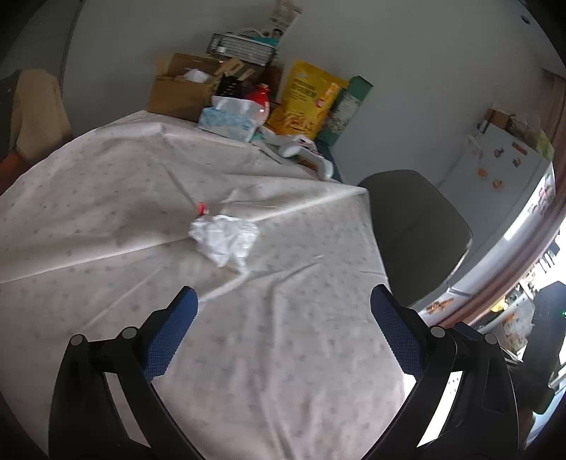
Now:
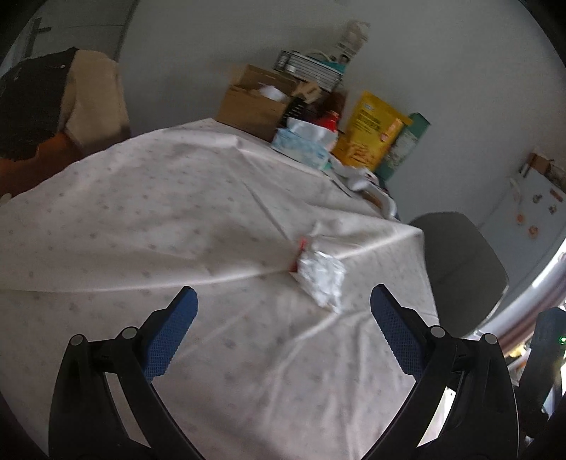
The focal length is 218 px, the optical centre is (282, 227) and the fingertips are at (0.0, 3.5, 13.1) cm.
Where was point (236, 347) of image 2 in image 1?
[139, 310]
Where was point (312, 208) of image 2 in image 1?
[229, 177]
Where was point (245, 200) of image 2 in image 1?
[161, 179]
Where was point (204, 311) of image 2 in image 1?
[114, 280]
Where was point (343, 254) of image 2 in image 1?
[259, 216]
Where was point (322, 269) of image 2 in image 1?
[218, 229]
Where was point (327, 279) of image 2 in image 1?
[225, 240]
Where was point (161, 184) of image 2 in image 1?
[89, 178]
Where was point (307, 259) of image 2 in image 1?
[202, 222]
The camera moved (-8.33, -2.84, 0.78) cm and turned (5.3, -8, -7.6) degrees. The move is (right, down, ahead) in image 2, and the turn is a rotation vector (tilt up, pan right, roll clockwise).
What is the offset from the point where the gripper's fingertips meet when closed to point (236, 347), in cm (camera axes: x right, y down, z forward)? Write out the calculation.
In image 1: (139, 310)
Lens distortion: too large to triangulate
Depth by eye ≈ 16.9 cm
Right of the camera ≈ -4.1 cm
Down from the camera ≈ 10.6 cm
Offset = (right, down, depth) − fingertips = (-4.1, 10.6, 16.9) − (0.0, 3.5, 13.1) = (-4.1, 7.1, 3.8) cm
Between the fingers? no
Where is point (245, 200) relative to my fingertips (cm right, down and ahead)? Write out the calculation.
In image 1: (161, 179)
Lens distortion: too large to triangulate
Depth by eye ≈ 32.4 cm
Right of the camera = (x − centre x) × depth ÷ focal length = (245 − 282) × 32.4 ÷ 218 = -5.5 cm
Down from the camera = (y − centre y) × depth ÷ focal length = (200 − 227) × 32.4 ÷ 218 = -4.0 cm
Offset = (right, down, depth) − fingertips = (-5.5, -4.0, 32.4) − (0.0, 3.5, 13.1) = (-5.5, -7.5, 19.3) cm
Between the fingers? no
